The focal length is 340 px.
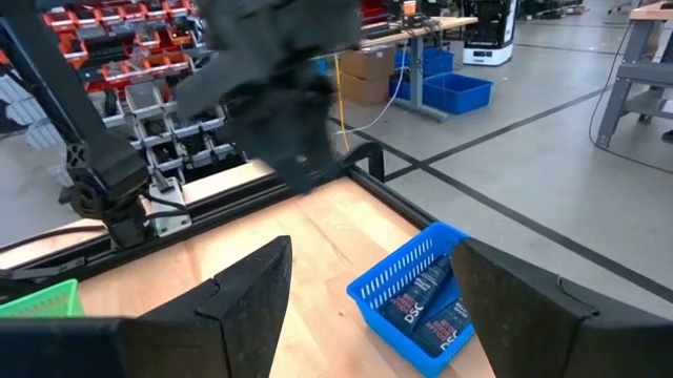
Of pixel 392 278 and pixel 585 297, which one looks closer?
pixel 585 297

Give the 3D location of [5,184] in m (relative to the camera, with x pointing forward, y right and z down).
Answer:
(2.601, -2.568, -0.057)

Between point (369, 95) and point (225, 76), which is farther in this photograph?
point (369, 95)

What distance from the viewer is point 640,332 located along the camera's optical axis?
0.155 ft

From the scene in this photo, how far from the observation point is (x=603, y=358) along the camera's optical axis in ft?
0.173

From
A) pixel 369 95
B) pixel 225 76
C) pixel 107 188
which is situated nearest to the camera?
pixel 225 76

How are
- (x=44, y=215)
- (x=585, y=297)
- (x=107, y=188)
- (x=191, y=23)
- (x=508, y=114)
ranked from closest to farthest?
(x=585, y=297) → (x=107, y=188) → (x=191, y=23) → (x=44, y=215) → (x=508, y=114)

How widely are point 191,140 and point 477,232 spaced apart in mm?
1730

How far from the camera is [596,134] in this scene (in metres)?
2.407

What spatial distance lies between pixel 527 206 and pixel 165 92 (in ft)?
6.949

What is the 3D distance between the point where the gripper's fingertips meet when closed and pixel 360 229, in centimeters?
40.0

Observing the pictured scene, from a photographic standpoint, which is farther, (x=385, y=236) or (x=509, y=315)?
(x=385, y=236)

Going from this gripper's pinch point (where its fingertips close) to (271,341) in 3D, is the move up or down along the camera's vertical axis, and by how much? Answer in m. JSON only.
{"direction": "down", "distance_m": 0.019}

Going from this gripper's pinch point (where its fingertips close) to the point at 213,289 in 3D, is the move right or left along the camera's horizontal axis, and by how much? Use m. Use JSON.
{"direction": "left", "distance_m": 0.036}

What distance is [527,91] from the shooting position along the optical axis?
3306 mm

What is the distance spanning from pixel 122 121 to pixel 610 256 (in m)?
2.499

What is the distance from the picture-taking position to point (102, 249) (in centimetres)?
51.1

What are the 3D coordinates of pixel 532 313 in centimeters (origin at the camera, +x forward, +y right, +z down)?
(6.9, 4.0, 2.5)

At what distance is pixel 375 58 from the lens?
324.4 centimetres

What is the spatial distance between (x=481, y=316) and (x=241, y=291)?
0.062 m

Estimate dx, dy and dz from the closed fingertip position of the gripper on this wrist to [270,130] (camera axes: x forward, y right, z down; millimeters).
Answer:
(125, -57, -60)

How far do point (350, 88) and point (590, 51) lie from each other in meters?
3.024

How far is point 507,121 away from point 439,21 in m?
0.978

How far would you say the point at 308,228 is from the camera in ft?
1.714

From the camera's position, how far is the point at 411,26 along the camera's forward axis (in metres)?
2.577

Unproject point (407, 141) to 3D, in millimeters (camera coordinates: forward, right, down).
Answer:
(2690, 548, -399)

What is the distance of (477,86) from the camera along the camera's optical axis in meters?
3.033
